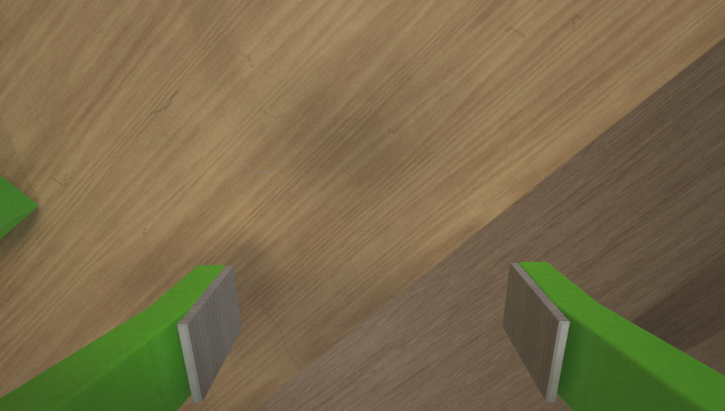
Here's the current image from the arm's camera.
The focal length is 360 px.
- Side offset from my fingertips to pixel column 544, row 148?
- 72 millimeters right.
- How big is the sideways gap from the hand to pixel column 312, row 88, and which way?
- Should be 21 millimeters left.
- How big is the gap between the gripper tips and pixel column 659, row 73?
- 141 millimeters in a straight line.
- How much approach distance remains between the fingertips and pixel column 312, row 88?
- 40 millimeters from the fingertips.
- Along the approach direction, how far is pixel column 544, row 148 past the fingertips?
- Pixel column 544, row 148: 52 millimeters.
